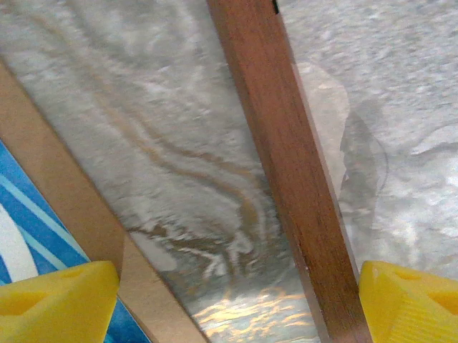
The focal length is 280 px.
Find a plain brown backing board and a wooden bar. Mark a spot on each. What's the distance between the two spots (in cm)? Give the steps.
Plain brown backing board: pixel (31, 139), depth ~ 8.7 cm
Wooden bar: pixel (253, 38), depth ~ 8.4 cm
Difference across the image ~ 7.6 cm
Depth difference = 8.7 - 8.4 = 0.3 cm
Total distance = sqrt(difference across the image**2 + depth difference**2) = sqrt(7.6**2 + 0.3**2) = 7.6 cm
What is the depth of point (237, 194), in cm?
10.0
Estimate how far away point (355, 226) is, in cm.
10.7
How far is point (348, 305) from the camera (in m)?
0.10
